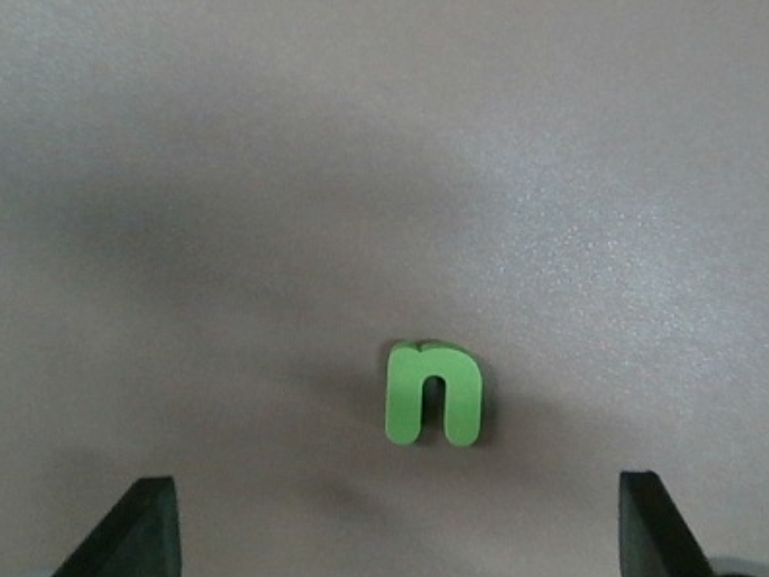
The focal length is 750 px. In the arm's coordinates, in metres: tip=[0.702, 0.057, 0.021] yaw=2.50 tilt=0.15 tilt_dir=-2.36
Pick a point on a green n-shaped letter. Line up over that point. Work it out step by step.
Green n-shaped letter: pixel (417, 364)
Where the gripper would land: (403, 452)
Offset right in the image ~ 0.005 m
Offset up in the image ~ 0.024 m
Image right, in the arm's axes = (cos(yaw), sin(yaw)) = (cos(2.50), sin(2.50)) = (-0.801, 0.598)
Image up, in the arm's axes = (-sin(yaw), cos(yaw)) = (-0.598, -0.801)
Move = offset right * image right + offset up * image up = 0.005 * (-0.801, 0.598) + 0.024 * (-0.598, -0.801) = (-0.018, -0.016) m
Goal = tip + move = (0.702, 0.057) + (-0.018, -0.016) = (0.684, 0.041) m
Distance to move = sqrt((-0.018)**2 + (-0.016)**2) = 0.024 m
Already lined up (within 0.02 m)? 0.024 >= 0.02, so no
